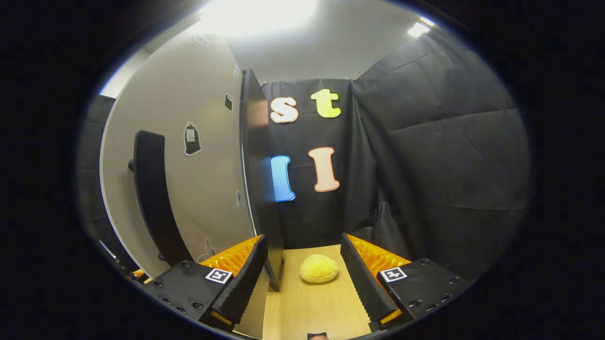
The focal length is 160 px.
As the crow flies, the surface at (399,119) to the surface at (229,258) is 0.836 m.
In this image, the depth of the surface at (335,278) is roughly 0.480 m.
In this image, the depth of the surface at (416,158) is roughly 0.539 m.
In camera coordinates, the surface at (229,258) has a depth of 0.093 m.
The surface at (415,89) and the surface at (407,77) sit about 0.101 m from each other.
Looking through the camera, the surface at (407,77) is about 0.468 m away.
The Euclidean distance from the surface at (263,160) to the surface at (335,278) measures 0.628 m.
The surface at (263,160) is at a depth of 0.530 m.
